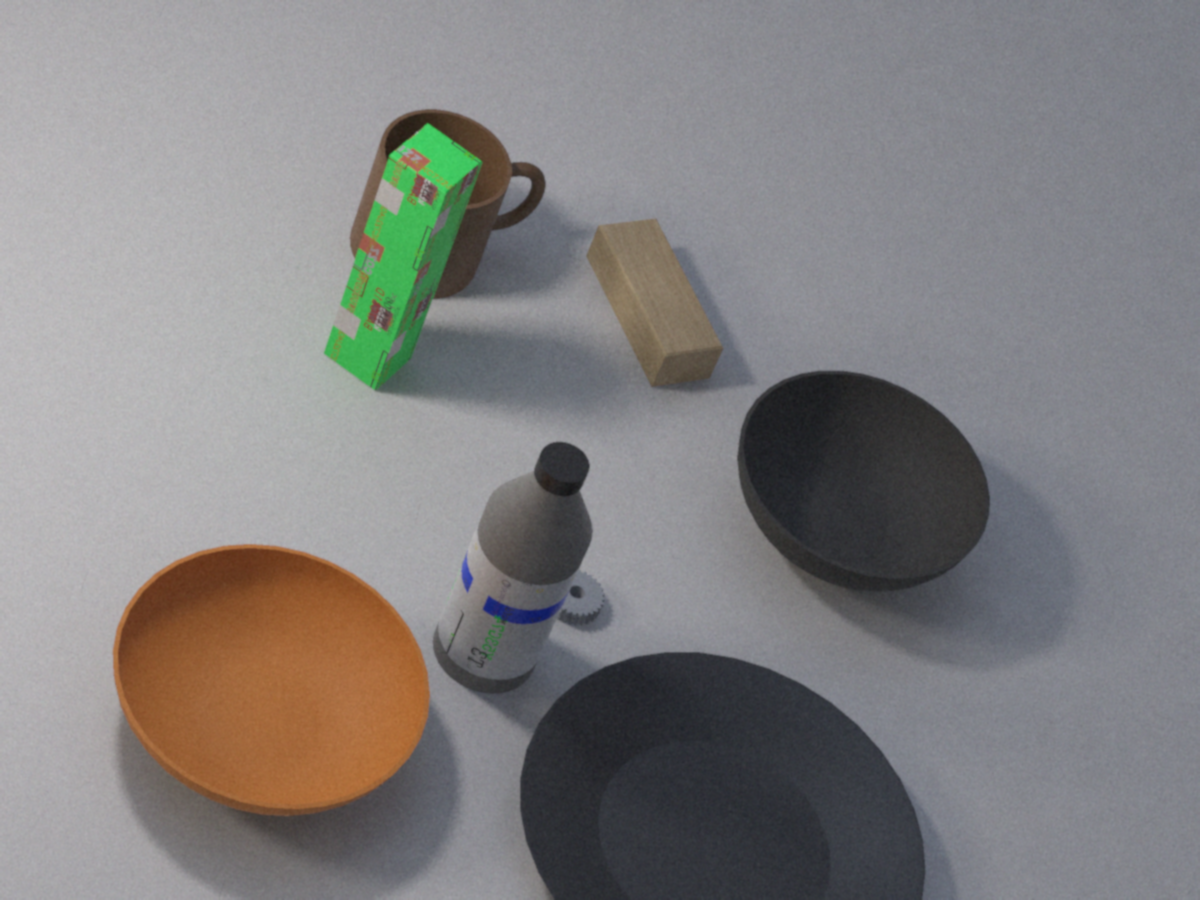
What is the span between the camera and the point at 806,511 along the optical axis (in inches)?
90.82

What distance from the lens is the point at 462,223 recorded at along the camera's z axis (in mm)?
2285

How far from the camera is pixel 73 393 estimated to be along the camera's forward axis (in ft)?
7.232

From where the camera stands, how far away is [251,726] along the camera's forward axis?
2077 millimetres

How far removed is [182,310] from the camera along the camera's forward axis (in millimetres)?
2273

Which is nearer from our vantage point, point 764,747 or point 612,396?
point 764,747

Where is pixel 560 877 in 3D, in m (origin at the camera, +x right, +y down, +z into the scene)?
(-0.023, 0.248, 2.052)

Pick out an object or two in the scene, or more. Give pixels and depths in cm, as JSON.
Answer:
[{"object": "block", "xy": [654, 302], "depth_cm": 234.6}, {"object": "gear", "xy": [584, 602], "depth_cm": 219.7}]

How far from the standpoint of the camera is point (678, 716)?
2.164 meters

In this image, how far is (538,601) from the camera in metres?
2.078

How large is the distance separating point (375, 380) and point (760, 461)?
0.256 meters

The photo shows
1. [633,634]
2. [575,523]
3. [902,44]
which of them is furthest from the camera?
[902,44]

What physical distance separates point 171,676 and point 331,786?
0.385 feet

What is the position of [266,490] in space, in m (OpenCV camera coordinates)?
(-0.207, 0.025, 2.198)

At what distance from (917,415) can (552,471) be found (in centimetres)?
38.9

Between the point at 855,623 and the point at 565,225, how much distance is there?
359 millimetres

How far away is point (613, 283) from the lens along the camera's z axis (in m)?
2.371

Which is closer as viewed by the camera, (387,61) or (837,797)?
(837,797)
